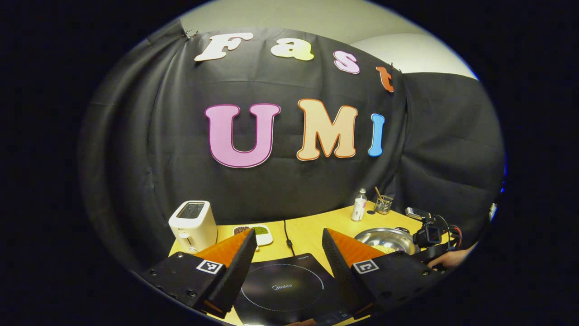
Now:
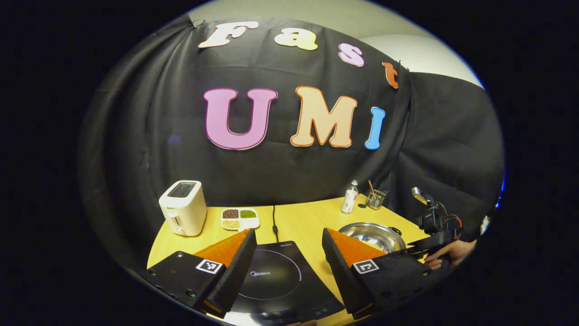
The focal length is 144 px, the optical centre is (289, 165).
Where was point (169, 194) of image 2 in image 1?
[178, 214]
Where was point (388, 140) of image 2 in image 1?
[390, 145]
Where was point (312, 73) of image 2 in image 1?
[312, 84]
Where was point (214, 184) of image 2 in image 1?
[222, 203]
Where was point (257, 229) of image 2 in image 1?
[270, 243]
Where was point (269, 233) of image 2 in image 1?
[284, 248]
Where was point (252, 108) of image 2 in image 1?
[256, 124]
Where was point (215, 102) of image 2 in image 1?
[217, 119]
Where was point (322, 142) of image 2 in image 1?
[327, 154]
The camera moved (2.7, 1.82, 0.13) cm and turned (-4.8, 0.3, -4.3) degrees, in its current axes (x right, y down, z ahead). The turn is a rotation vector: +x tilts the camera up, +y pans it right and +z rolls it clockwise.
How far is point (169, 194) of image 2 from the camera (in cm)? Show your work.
Match in image 1: (178, 214)
Lens distortion: too large to triangulate
Depth ≈ 36.3 cm
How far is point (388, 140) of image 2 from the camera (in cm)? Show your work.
Match in image 1: (390, 145)
Lens distortion: too large to triangulate
Depth ≈ 75.6 cm
